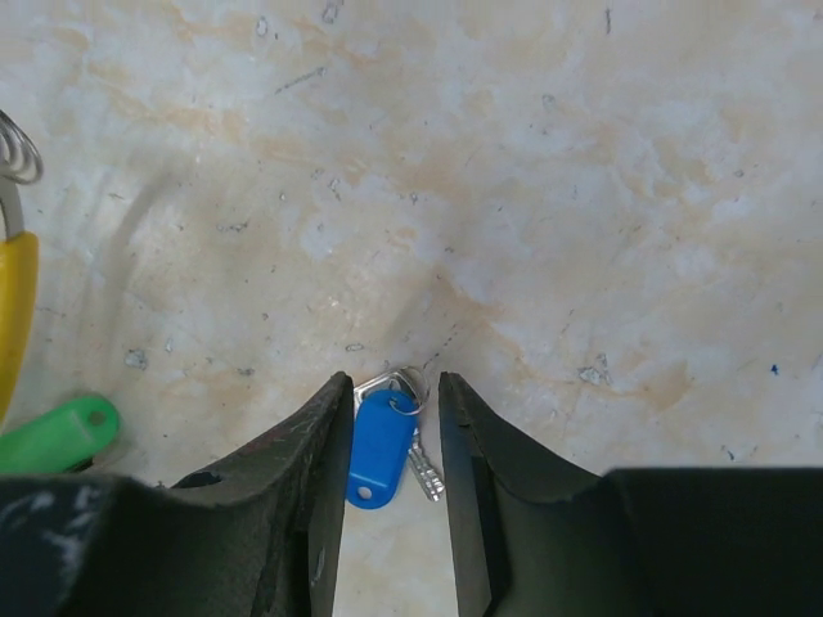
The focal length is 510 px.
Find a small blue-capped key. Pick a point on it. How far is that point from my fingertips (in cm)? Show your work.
Where the fingertips would meet: pixel (398, 381), depth ≈ 14.9 cm
Small blue-capped key: pixel (387, 414), depth ≈ 18.3 cm
Ahead = object depth - fingertip depth = 18.3 - 14.9 = 3.4 cm
Right of the fingertips ≈ -0.5 cm
Down from the fingertips ≈ 1.7 cm
Total distance = √(ahead² + right² + down²) = √(3.4² + (-0.5)² + 1.7²) = 3.8 cm
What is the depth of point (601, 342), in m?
0.178
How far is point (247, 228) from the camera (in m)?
0.181
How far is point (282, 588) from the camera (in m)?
0.064
